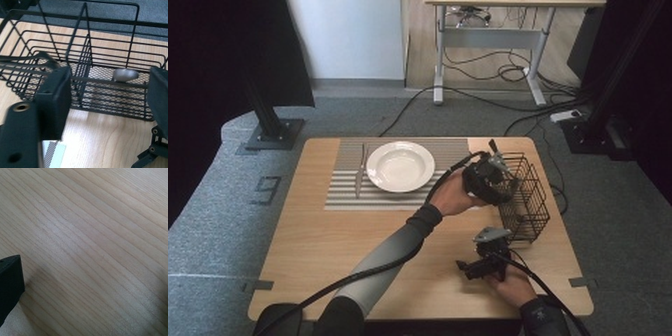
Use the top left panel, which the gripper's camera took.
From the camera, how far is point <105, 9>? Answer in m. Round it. 1.36 m or so.
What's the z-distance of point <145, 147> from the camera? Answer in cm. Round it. It's roughly 23 cm from the lens.
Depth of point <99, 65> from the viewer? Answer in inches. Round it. I'd estimate 12 in.
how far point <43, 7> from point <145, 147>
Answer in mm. Approximately 1448 mm.
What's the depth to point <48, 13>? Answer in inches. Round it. 8 in or so.
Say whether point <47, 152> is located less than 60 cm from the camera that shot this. Yes
